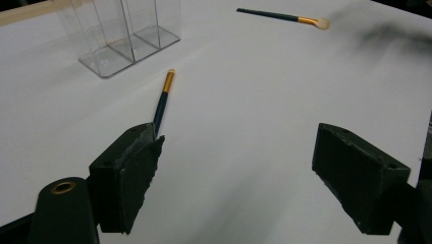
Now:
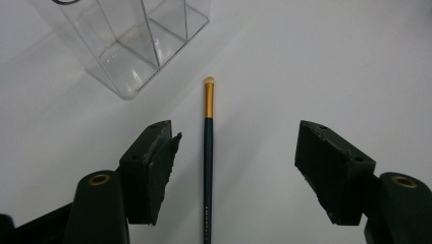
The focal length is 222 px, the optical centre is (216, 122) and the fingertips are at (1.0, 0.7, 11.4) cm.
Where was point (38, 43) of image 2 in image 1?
[50, 43]
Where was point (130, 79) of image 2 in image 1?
[111, 67]
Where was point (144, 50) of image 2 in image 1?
[125, 51]
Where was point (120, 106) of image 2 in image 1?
[97, 83]
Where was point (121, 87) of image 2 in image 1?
[102, 71]
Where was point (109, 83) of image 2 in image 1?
[94, 68]
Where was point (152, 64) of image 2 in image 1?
[129, 59]
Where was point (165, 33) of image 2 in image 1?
[145, 43]
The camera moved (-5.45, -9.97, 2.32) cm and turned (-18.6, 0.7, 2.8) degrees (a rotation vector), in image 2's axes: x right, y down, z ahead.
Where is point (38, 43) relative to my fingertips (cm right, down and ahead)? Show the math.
In image 1: (50, 43)
Lens distortion: small
Corrected for the turn = (50, 43) rotated by (18.6, -0.7, -2.8) degrees = (7, -43)
Disparity in y = -43 - 43 = -86 px
Pixels from centre = -43 - 122 = -165 px
Depth = (focal length * move down - pixels from centre * move ahead) / disparity = (222 * (-9.97) - (-165) * 2.32) / (-86) = (-2213.34 - (-382.8)) / (-86) = -1830.54 / (-86) = 21.3 cm
Right of the camera ≈ -17.3 cm
Down from the camera ≈ -7.7 cm
From the fingertips = (right, down, depth) - fingertips = (-17.3, -7.7, 21.3) - (1.0, 0.7, 11.4) = (-18.3, -8.4, 9.9) cm
Between the fingers? no
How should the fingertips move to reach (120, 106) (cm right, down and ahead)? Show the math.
In image 1: (97, 83)
Lens distortion: small
Corrected for the turn = (97, 83) rotated by (18.6, -0.7, -2.8) degrees = (75, 8)
Disparity in y = 8 - 106 = -98 px
Pixels from centre = 8 - 122 = -114 px
Depth = (focal length * move down - pixels from centre * move ahead) / disparity = (222 * (-9.97) - (-114) * 2.32) / (-98) = (-2213.34 - (-264.48)) / (-98) = -1948.86 / (-98) = 19.9 cm
Right of the camera = (x - centre x) * depth / focal length = (120 - 216) * 19.9 / 222 = -8.6 cm
Down from the camera = (y - centre y) * depth / focal length = (106 - 122) * 19.9 / 222 = -1.4 cm
From the fingertips = (right, down, depth) - fingertips = (-8.6, -1.4, 19.9) - (1.0, 0.7, 11.4) = (-9.6, -2.1, 8.5) cm
Between the fingers? no
